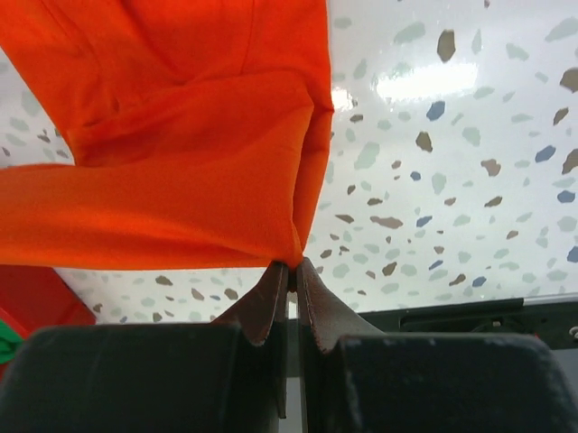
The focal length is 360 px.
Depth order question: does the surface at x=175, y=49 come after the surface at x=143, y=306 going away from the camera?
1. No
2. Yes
1
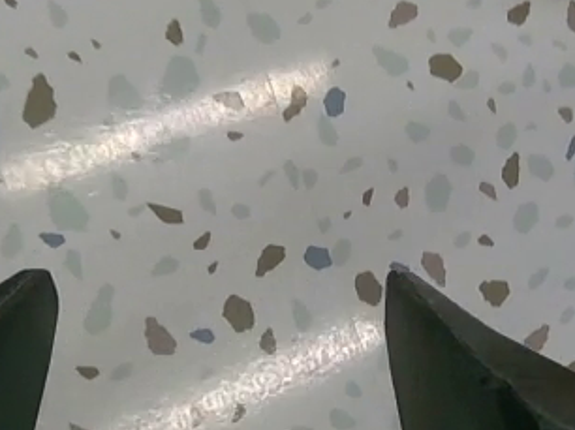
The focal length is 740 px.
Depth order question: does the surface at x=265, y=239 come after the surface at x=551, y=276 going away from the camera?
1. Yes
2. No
2
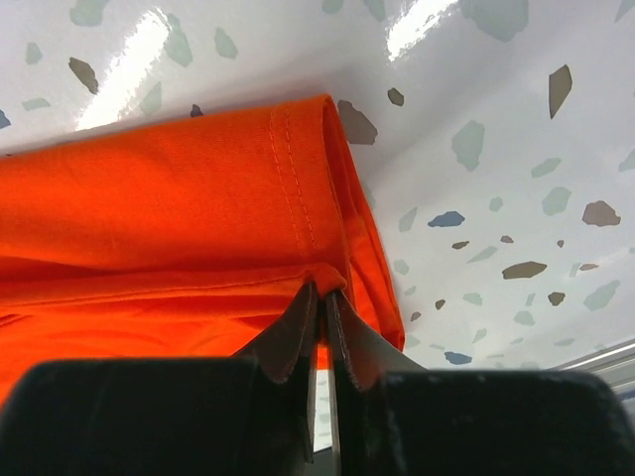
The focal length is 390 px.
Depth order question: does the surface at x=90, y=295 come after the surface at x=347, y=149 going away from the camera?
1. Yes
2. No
1
